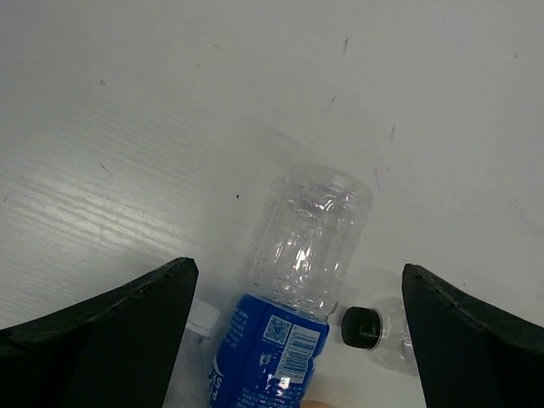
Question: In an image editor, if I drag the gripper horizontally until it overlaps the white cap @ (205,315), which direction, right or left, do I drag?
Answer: left

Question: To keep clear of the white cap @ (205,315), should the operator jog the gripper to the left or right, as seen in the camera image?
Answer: right

